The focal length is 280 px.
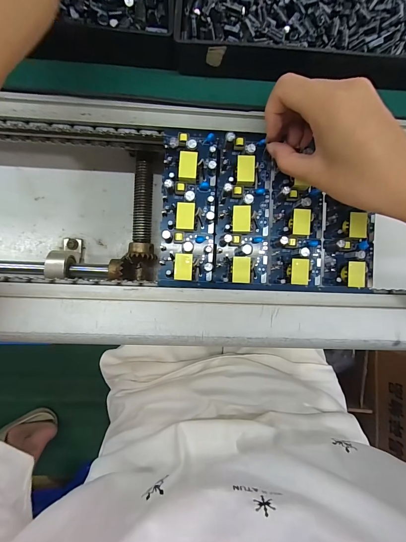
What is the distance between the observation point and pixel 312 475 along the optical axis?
25.4 centimetres

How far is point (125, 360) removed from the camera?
0.40 m

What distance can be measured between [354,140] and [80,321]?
0.23m

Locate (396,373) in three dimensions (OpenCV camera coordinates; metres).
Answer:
(0.508, 0.267, 0.742)

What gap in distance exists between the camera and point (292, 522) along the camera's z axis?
8.34 inches

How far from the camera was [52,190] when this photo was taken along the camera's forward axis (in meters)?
0.35

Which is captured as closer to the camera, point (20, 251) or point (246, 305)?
point (246, 305)

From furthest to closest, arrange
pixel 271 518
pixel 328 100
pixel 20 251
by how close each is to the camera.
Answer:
pixel 20 251, pixel 271 518, pixel 328 100

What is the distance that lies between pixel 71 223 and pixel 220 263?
205 millimetres

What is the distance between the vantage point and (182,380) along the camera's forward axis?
364 millimetres

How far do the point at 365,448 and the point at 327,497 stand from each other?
4.83 inches

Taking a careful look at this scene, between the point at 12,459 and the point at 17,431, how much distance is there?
86.5cm

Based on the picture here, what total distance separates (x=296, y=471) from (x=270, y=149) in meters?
0.29

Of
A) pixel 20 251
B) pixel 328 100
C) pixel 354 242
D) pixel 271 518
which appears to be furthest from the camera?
pixel 20 251

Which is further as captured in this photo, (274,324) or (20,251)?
(20,251)

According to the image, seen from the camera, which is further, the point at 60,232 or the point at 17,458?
the point at 60,232

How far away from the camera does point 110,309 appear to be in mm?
232

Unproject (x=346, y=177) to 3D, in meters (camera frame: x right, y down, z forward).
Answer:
(0.096, -0.062, 0.188)

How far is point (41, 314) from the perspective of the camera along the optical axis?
234 millimetres

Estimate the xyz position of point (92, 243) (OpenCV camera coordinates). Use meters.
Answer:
(-0.135, -0.033, 0.344)

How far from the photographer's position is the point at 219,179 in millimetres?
250

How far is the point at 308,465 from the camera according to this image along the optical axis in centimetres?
26.6

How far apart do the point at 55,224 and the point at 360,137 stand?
325 mm
